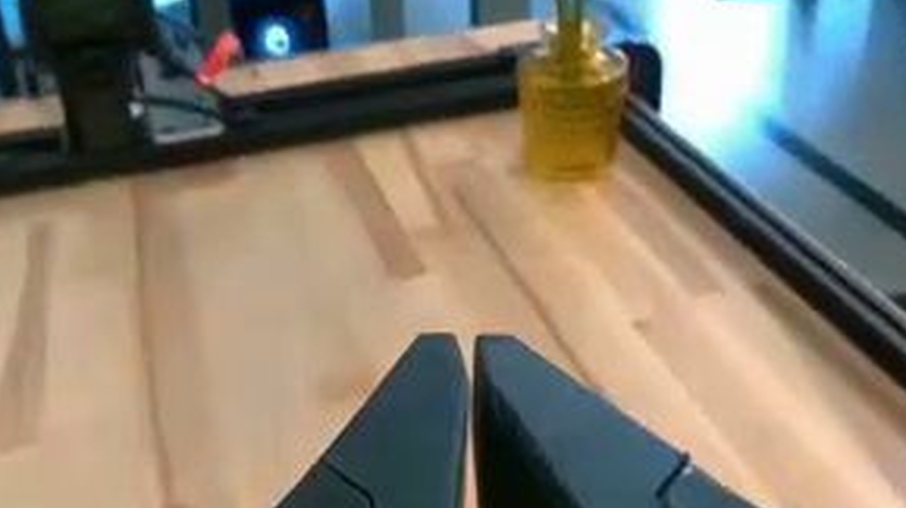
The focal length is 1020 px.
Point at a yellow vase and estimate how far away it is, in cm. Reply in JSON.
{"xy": [572, 67], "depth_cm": 67.4}
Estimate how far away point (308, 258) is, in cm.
63.2
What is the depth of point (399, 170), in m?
0.726
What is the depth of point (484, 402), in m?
0.091
